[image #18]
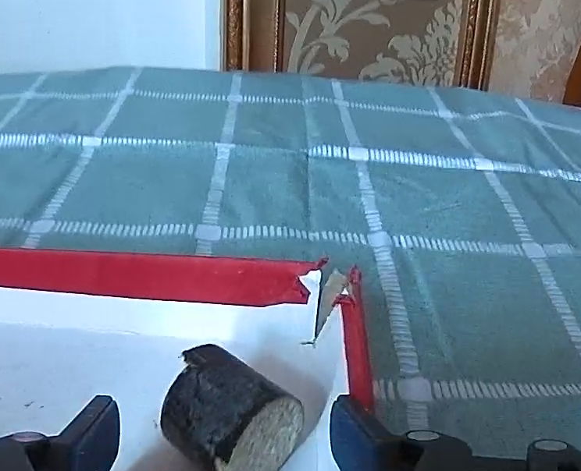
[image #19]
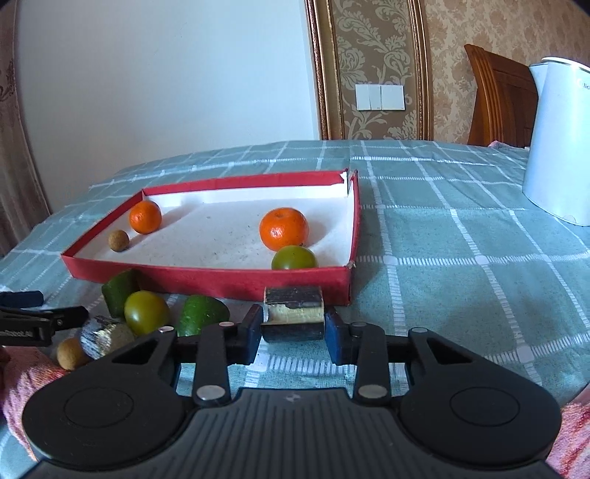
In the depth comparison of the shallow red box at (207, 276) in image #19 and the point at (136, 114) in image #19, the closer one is the shallow red box at (207, 276) in image #19.
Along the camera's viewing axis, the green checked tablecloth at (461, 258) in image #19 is 218mm out.
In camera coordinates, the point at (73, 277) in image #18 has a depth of 216mm.
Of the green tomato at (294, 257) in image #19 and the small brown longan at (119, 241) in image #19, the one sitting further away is the small brown longan.
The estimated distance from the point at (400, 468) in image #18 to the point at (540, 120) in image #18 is 479mm.
